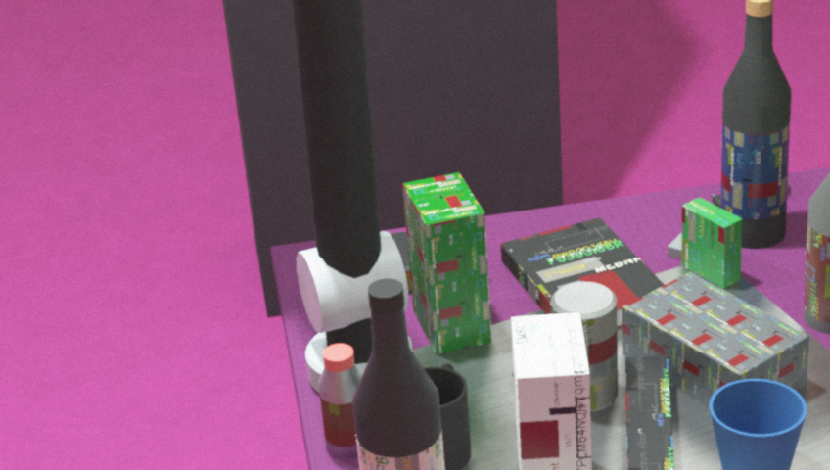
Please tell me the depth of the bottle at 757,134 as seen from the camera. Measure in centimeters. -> 204 cm
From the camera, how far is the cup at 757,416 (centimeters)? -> 178 cm
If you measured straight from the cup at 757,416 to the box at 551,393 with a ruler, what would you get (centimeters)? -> 25 cm
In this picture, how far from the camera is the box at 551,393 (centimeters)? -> 164 cm
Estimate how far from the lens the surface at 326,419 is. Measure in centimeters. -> 181 cm
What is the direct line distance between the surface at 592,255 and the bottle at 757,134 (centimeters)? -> 23 cm
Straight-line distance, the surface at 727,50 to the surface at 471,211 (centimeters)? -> 259 cm
